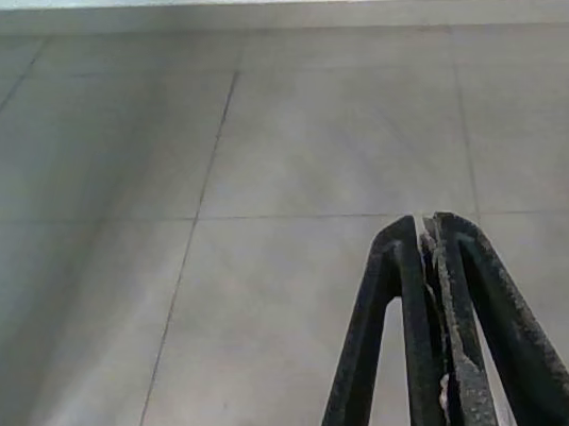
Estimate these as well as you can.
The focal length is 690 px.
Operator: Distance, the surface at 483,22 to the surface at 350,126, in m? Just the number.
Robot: 0.553
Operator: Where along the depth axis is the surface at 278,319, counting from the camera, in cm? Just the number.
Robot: 121.3
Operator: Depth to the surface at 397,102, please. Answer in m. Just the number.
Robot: 1.619
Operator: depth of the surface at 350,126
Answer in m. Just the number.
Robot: 1.570
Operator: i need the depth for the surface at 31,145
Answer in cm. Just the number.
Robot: 165.1
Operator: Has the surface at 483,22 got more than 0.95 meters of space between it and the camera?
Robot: yes
